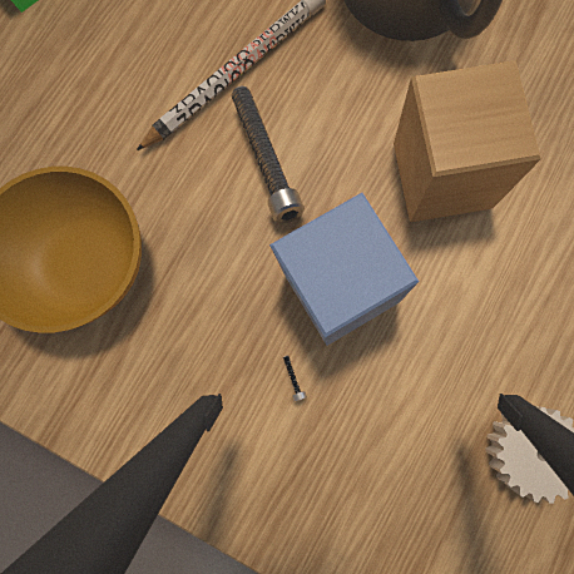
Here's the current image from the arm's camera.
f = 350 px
For the fingertips, which is closer: the block at (x=464, y=140) or the pencil?

The block.

For the fingertips, which is closer: the gear or the bowl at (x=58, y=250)?

The gear.

For the fingertips, which is closer: the bolt at (x=267, y=159) or the bolt at (x=293, y=380)?

The bolt at (x=293, y=380).

For the fingertips, which is closer: the block at (x=345, y=268) or the spot at pixel (x=15, y=84)?

The block at (x=345, y=268).

How should the jaws travel relative to themselves to get to the spot at pixel (x=318, y=5)?

20 mm to the left; 191 mm up; 146 mm forward.

